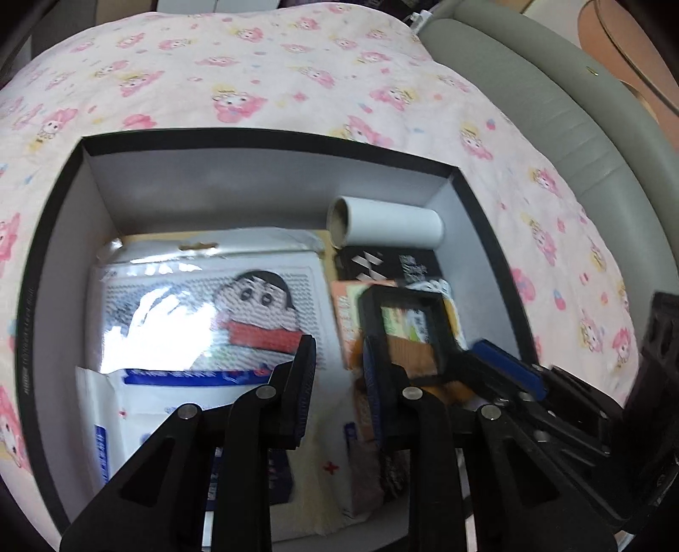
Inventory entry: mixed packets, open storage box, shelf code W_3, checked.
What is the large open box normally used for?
It is used for storing or carrying things.
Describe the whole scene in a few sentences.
An open box with a grey inside and a black rim sits on a pale cloth printed with pink cartoon characters. Inside are plastic packets, one with a cartoon face, along with a white tube and other small items. Black gripper fingers reach in from the bottom, and a grey-green padded seat is visible at the upper right.
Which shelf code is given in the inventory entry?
W_3
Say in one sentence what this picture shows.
A black gripper is held over an open box of packets and small items resting on a patterned cloth.
Not the length, the width: how wide is the white roll near x=391, y=221?
0.037 m
Compare the white roll near x=391, y=221 with the object near x=408, y=357: which one is closer to the camera?
the object near x=408, y=357
